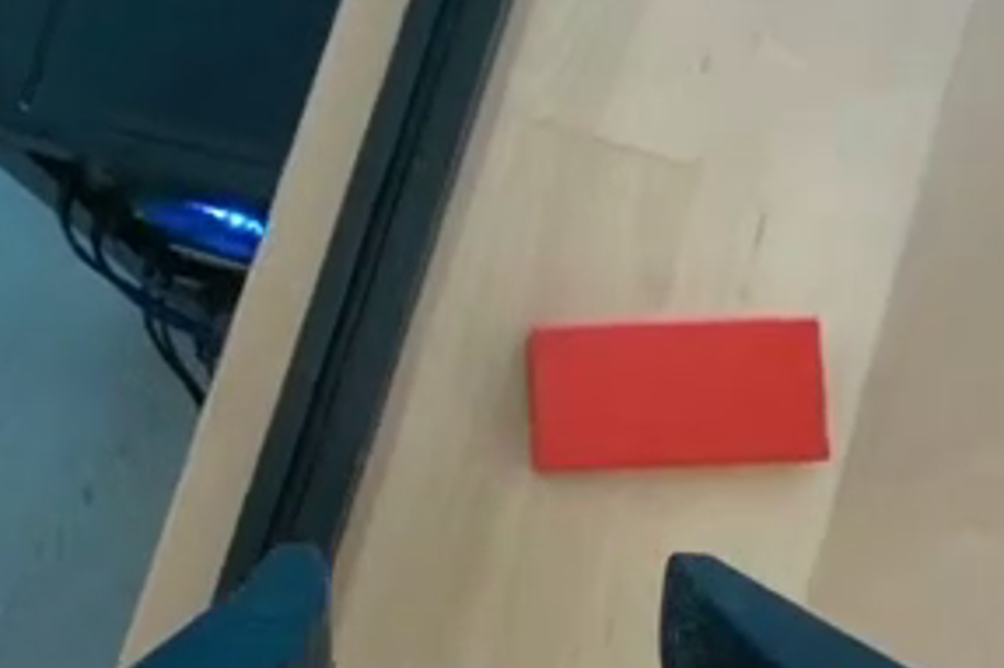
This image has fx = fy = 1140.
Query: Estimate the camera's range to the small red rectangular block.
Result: 235 millimetres
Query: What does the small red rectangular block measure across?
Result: 29 millimetres
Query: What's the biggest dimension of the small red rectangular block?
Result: 61 millimetres
